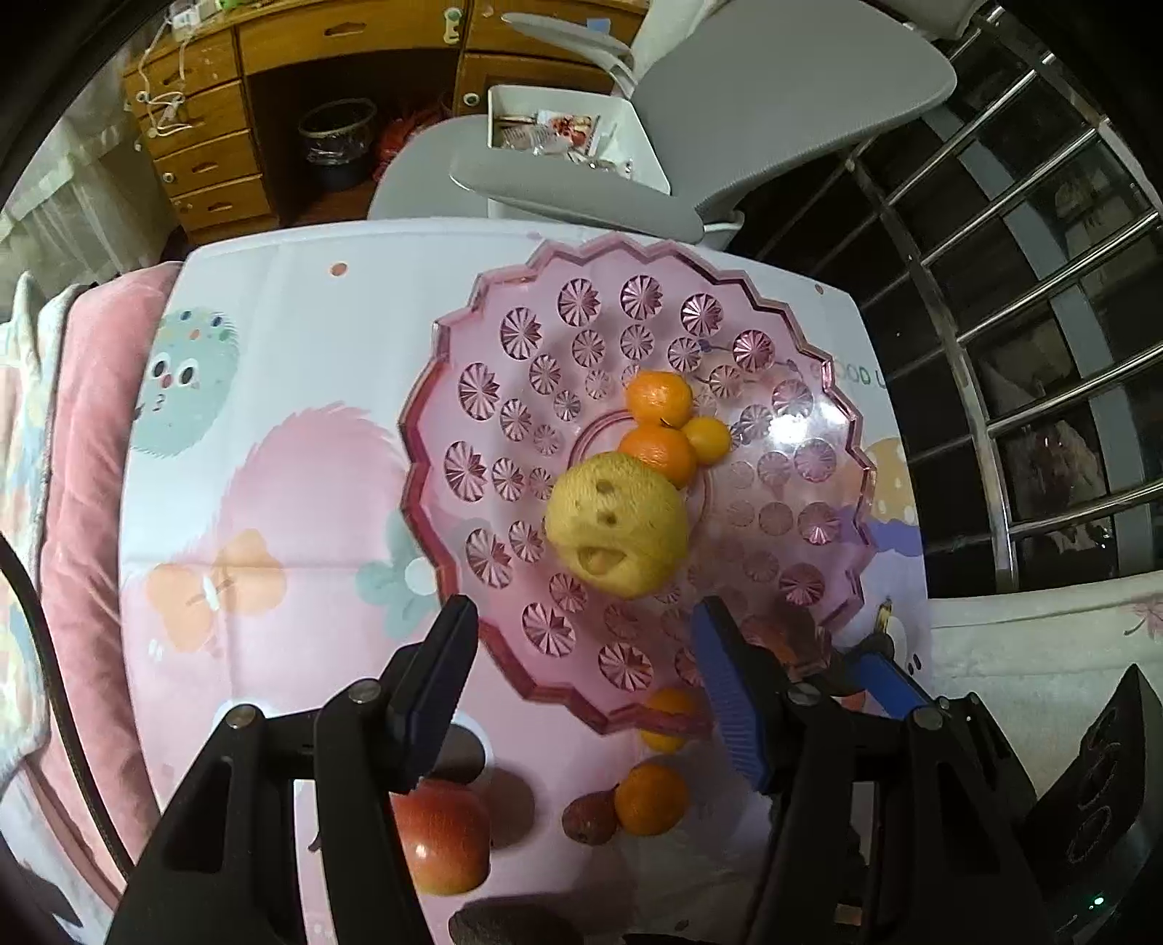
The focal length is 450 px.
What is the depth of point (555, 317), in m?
0.24
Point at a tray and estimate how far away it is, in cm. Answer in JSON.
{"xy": [509, 350], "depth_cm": 23.2}
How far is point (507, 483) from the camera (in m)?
0.23
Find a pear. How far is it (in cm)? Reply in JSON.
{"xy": [616, 533], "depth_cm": 19.4}
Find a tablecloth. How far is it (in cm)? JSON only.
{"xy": [291, 364], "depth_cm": 23.8}
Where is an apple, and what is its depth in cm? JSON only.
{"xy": [440, 844], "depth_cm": 14.9}
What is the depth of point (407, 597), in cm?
23.0
